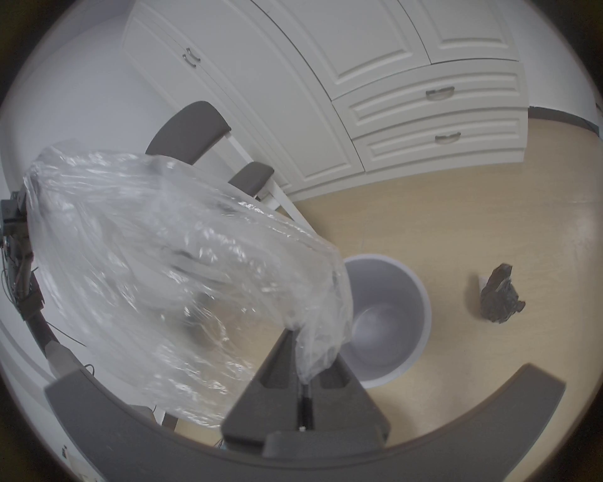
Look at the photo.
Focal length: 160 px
Range to pixel (x=420, y=295)? A rough figure will do. Answer: 205 millimeters
Estimate the camera's range to pixel (x=357, y=248). A rough figure will do. Answer: 614 millimeters
Pixel (x=345, y=127) is further than pixel (x=392, y=278) by how much? A rough figure will do. Answer: 301 millimeters
i need the depth for pixel (x=309, y=200)
A rough figure will do. Answer: 1045 millimeters
How far does pixel (x=410, y=171) lie from the point of view of this shot? A rough figure will do. Answer: 643 millimeters
Looking at this photo, what's the depth of pixel (x=332, y=159)? A rough figure will do. Answer: 748 millimeters
Between pixel (x=345, y=127) and pixel (x=392, y=278), what's the distance? A rough figure will do. Answer: 625 millimeters
